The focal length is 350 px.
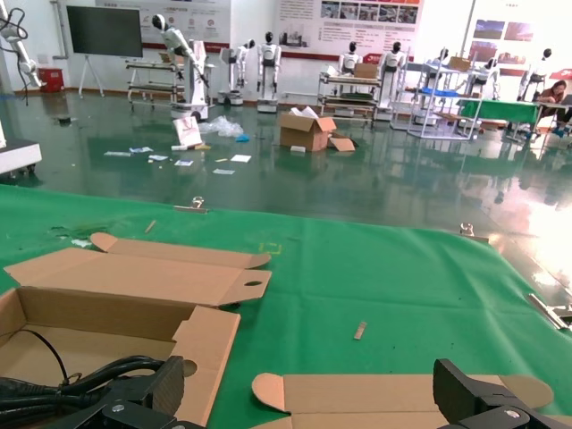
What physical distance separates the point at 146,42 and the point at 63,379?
6349 millimetres

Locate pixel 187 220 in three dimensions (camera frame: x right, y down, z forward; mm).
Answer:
(-206, 7, 718)

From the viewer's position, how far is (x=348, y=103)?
17.807 ft

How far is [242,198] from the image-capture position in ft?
9.219

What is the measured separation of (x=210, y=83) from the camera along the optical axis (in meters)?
5.734

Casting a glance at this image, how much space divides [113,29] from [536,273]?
627.8 cm

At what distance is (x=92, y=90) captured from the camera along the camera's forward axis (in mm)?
5927

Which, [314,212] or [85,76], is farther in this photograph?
[85,76]

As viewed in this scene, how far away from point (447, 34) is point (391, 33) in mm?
806

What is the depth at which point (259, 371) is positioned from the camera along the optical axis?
379 mm

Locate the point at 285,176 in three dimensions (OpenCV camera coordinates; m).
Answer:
(-0.022, -0.381, 3.314)

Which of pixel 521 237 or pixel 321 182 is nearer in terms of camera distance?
pixel 521 237

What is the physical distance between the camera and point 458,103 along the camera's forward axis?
5.075m

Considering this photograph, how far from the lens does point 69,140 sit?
373.4 cm

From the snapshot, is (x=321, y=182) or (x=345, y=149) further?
(x=345, y=149)

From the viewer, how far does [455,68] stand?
4556mm

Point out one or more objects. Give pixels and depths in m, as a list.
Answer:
- plain lid (385,393): 0.359 m
- holed box (210,344): 0.342 m

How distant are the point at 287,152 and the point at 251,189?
1160 millimetres
